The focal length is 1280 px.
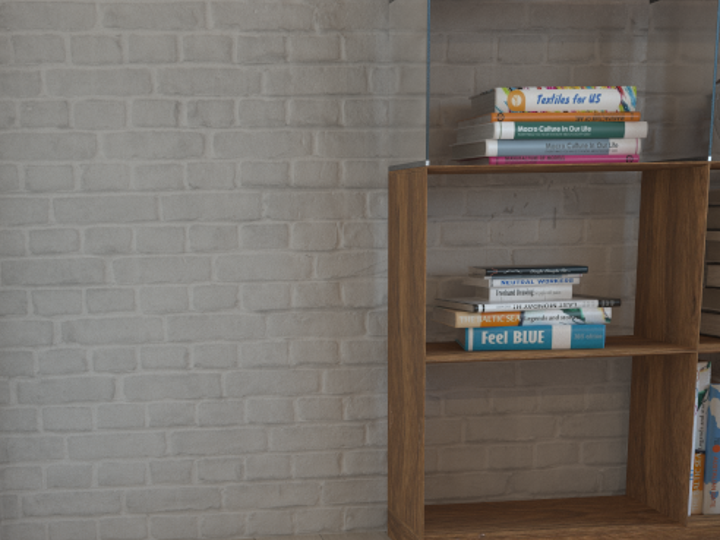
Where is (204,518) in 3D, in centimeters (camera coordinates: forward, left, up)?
(327, 41, -64)

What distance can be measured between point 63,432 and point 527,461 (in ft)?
4.05

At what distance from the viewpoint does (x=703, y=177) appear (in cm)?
307

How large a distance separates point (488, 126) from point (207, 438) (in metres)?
1.03

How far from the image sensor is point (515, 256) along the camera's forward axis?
11.2 ft

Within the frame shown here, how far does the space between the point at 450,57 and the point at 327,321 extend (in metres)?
0.71

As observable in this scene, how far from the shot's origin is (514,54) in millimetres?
3387

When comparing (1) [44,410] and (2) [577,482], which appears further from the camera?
(2) [577,482]

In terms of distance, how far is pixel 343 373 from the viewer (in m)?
3.33

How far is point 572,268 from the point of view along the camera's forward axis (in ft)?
10.3

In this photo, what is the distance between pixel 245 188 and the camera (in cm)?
326

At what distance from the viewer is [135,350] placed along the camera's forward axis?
3.22m

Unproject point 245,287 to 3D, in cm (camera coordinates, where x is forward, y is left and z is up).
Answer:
(327, 29, -4)

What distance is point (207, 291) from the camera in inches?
128

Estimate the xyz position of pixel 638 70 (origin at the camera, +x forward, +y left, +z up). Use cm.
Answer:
(345, -70, 48)

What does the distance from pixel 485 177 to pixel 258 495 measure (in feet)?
3.26

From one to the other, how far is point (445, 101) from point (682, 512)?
3.85 ft

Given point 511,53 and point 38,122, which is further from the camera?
point 511,53

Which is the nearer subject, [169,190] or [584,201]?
[169,190]

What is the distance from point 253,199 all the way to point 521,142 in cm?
68

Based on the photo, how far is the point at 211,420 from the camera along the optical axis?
327 centimetres
